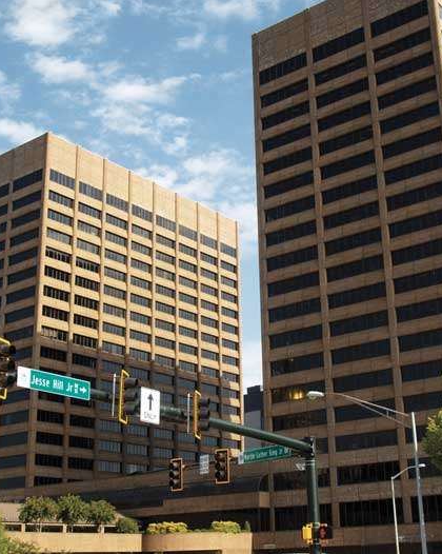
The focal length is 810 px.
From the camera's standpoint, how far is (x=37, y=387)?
80.7 feet

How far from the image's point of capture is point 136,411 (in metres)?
24.8

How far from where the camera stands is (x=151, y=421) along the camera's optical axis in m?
26.1

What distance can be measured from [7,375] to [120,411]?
463 centimetres

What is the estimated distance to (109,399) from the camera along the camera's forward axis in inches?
986

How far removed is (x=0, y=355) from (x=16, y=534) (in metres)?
64.2

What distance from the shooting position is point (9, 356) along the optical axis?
67.4 feet

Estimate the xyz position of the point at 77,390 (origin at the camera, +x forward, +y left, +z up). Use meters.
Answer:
(25.73, 4.55, -3.59)

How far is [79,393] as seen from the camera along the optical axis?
84.3 ft

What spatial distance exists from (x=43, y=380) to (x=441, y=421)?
1442 inches

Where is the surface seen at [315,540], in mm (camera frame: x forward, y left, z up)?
(30313, -3539, -9909)

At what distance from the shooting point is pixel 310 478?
31.0 meters

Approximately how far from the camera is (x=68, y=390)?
2547 centimetres

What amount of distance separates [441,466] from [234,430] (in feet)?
91.9

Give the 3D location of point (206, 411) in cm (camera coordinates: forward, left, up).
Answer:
(2738, 48, -454)

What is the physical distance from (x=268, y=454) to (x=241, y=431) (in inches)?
257

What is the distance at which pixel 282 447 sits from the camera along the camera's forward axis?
106 ft
